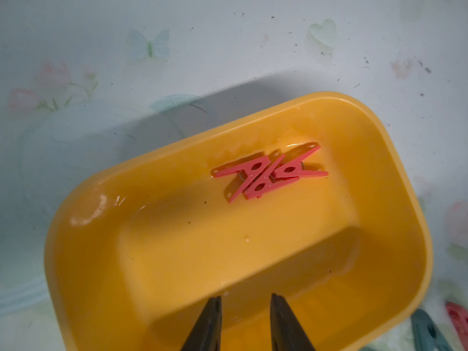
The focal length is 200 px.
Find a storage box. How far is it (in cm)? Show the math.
Pixel: (87, 243)
Edge pixels: (58, 321), (414, 192)
Size in the image = sqrt((414 - 58)**2 + (321 - 192)**2) = 379 px
Actual size ~ 24.5 cm
Distance = focal length * actual size / size in the image = 200 * 24.5 / 379 = 12.9 cm
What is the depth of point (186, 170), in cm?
17.0
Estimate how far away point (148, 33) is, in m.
0.202
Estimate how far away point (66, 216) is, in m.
0.118
